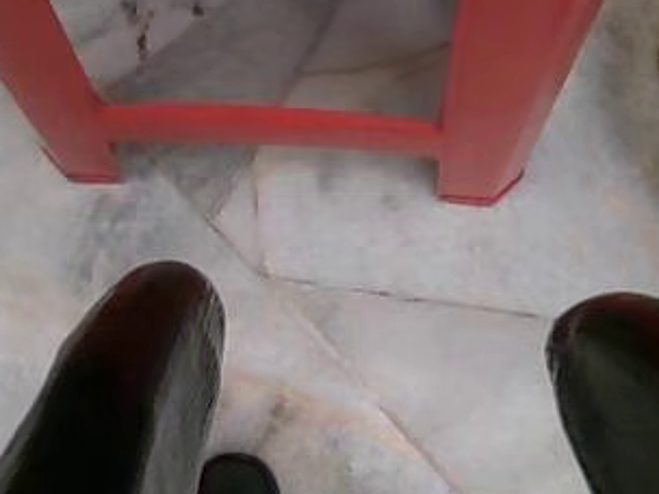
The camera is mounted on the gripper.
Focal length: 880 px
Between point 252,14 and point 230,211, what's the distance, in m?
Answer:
Best guess: 0.147 m.
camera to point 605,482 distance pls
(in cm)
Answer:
That's 9.4 cm.
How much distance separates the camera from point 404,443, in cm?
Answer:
62.4 cm from the camera.
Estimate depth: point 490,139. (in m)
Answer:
It's about 0.510 m away.
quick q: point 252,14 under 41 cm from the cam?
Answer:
No
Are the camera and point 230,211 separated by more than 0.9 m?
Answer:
No
